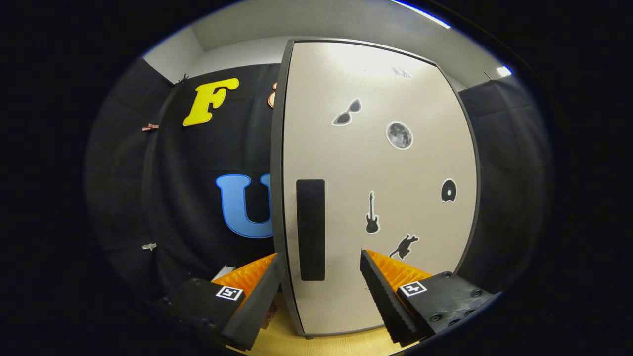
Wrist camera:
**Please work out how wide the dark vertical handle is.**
0.036 m

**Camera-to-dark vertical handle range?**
0.205 m

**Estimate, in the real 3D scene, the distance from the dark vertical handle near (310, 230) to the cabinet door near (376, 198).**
0.101 m

